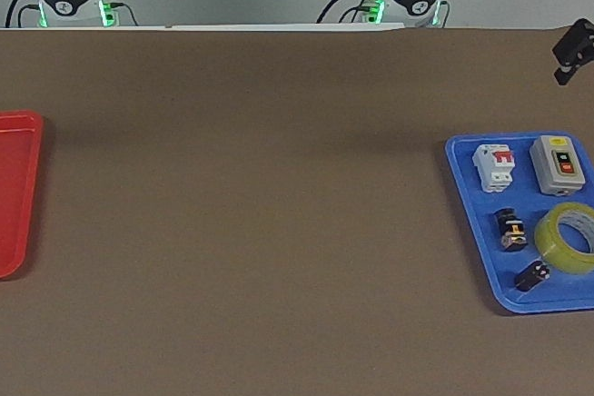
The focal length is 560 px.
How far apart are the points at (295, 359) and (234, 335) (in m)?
0.098
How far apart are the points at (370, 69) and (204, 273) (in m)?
0.568
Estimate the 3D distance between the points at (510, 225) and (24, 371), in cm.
80.6
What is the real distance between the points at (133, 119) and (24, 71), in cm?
27.1
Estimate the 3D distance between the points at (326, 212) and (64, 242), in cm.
45.4
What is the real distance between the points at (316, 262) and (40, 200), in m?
0.493
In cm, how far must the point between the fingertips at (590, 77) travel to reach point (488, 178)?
28.0
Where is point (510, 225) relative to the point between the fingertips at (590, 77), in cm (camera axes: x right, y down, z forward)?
-2.2, 23.0, 18.1
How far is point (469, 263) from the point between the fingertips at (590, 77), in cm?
35.2
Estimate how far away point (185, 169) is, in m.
1.030
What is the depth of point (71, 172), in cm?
102.0
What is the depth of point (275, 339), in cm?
85.6
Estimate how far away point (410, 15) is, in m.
1.332
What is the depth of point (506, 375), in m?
0.827
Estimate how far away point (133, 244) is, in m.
0.941
